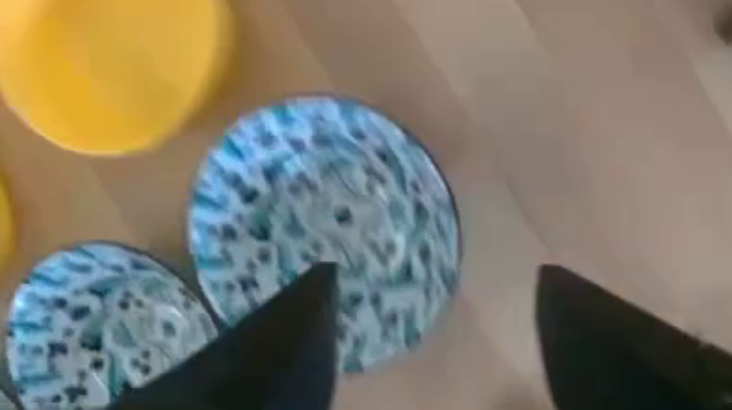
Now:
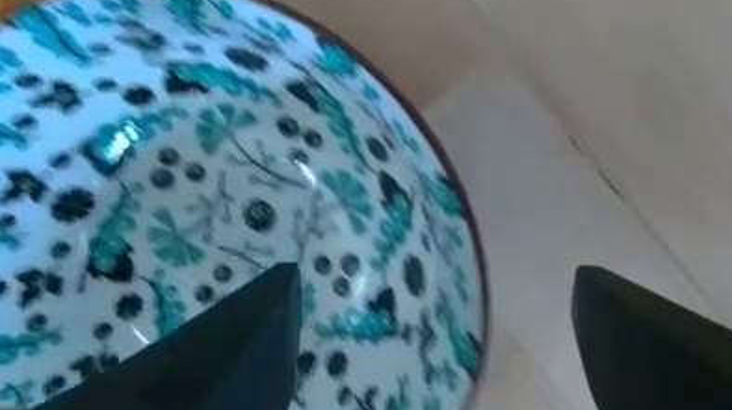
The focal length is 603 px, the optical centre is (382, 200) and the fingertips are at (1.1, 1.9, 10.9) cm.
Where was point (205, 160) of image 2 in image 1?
[319, 181]
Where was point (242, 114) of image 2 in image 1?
[348, 163]
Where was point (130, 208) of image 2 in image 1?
[274, 202]
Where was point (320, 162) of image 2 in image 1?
[382, 192]
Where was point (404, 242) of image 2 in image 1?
[421, 235]
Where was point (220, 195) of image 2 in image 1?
[324, 201]
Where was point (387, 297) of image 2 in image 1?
[407, 269]
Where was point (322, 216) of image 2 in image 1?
[377, 219]
